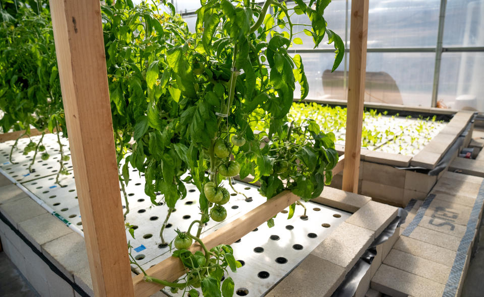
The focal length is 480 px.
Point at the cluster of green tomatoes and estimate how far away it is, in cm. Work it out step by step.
Location: (224, 171)
Endpoints: (214, 220), (232, 136)
Apparent span = √((232 - 214)² + (220 - 136)²) = 86 px
Physical span ≈ 31.9 cm
Distance from the camera = focal length × physical span / apparent span = 480 × 31.9 / 86 = 178.0 cm
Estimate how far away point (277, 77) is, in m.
1.715
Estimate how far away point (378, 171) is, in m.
3.629
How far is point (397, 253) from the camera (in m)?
2.624
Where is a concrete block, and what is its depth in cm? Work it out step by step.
Location: (418, 266)
Endpoints: (387, 256), (448, 276)
Apparent span = √((448 - 387)² + (276 - 256)²) = 64 px
Physical span ≈ 33.4 cm
Distance from the camera = focal length × physical span / apparent span = 480 × 33.4 / 64 = 250.5 cm
